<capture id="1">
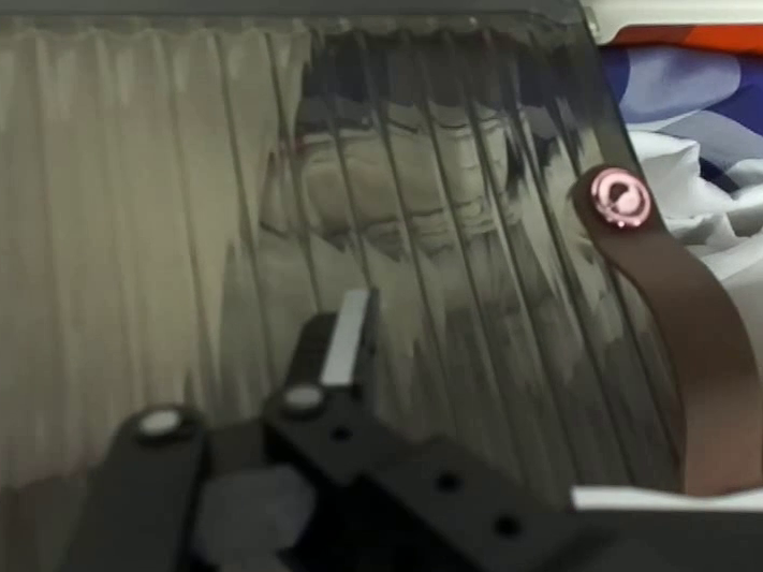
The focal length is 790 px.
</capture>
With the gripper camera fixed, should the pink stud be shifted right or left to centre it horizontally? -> Left
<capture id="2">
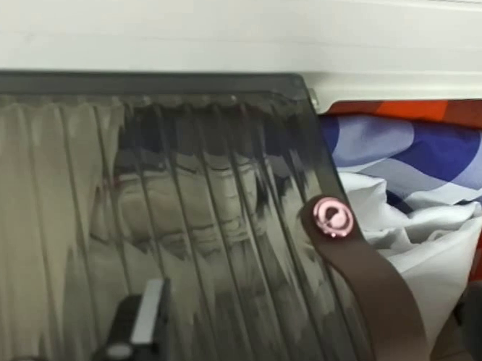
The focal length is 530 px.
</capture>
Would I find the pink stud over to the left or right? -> Right
